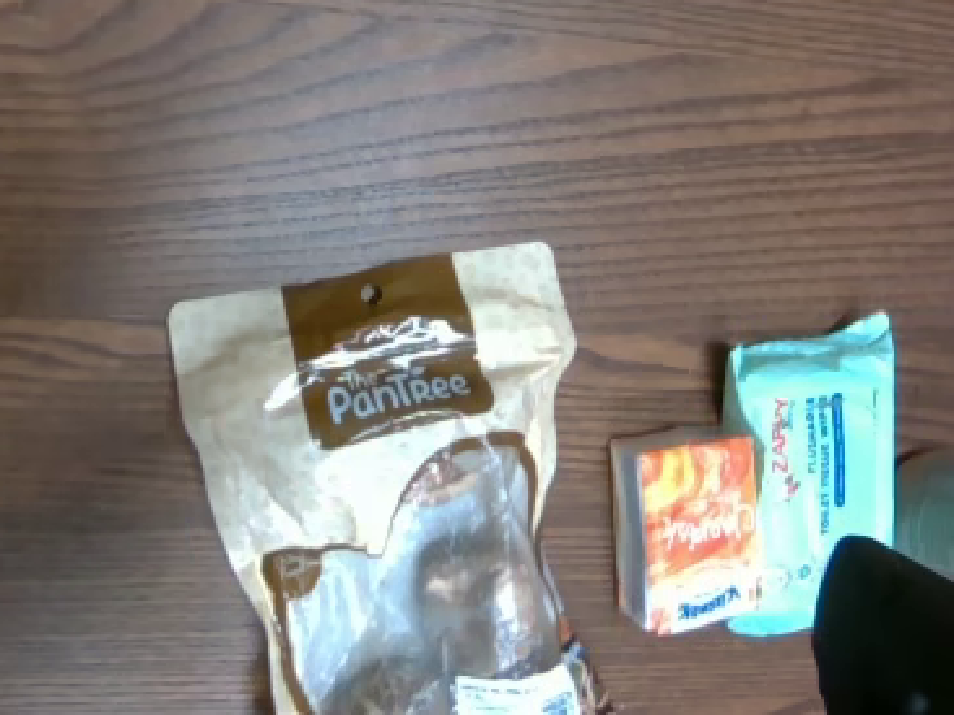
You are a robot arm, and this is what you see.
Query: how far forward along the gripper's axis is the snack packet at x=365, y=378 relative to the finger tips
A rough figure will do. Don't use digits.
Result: Nineteen centimetres
